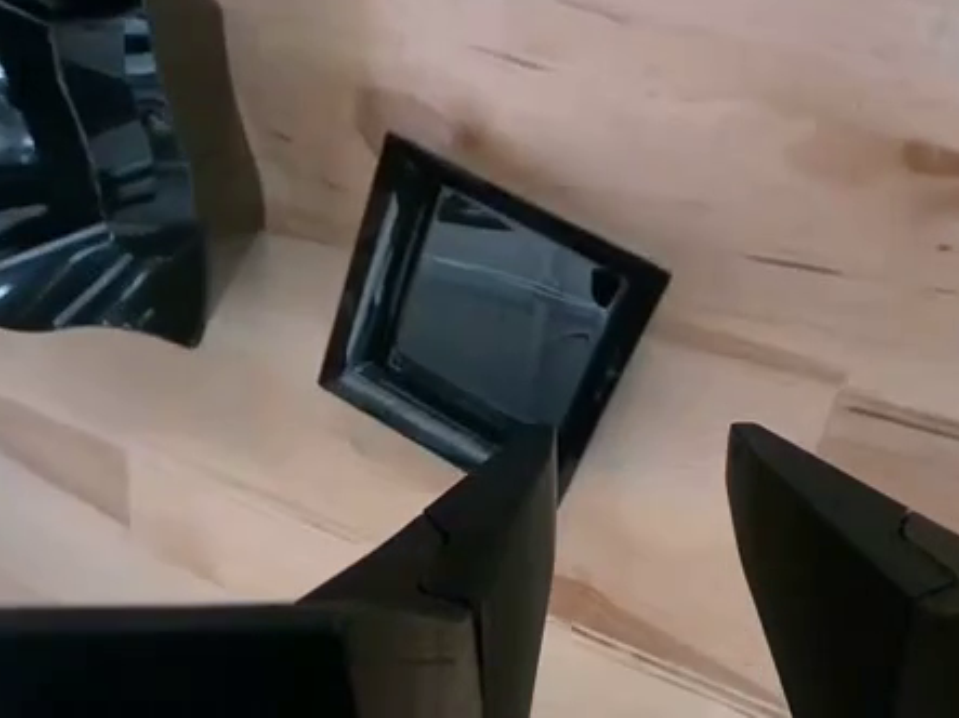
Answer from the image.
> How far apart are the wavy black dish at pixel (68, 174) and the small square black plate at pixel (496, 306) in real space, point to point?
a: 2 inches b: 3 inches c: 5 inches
c
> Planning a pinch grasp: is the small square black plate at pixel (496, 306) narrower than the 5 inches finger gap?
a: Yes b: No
a
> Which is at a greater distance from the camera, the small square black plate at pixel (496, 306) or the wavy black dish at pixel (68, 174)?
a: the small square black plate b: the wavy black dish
b
